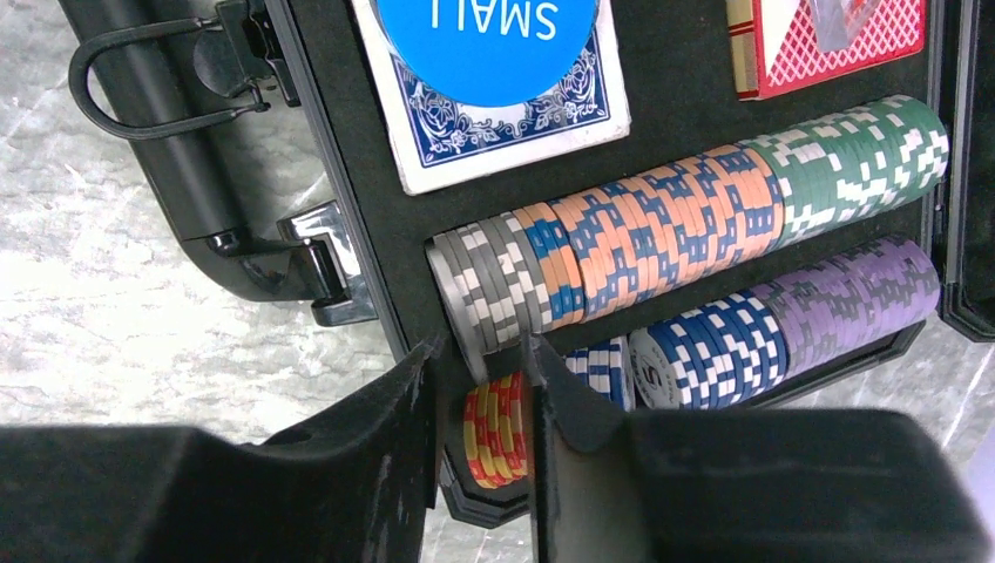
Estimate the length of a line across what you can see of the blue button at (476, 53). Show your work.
Real size ≈ 4.2 cm
Endpoints: (398, 53), (580, 53)
Size in the image = 580 - 398 = 182 px
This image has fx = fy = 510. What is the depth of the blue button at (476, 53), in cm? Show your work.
Depth = focal length · real size / size in the image = 510 · 4.2 / 182 = 11.8 cm
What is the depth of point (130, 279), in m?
0.176
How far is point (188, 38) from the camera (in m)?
0.143
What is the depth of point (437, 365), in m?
0.135
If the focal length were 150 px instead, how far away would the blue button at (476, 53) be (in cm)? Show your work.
Depth = focal length · real size / size in the image = 150 · 4.2 / 182 = 3.5 cm
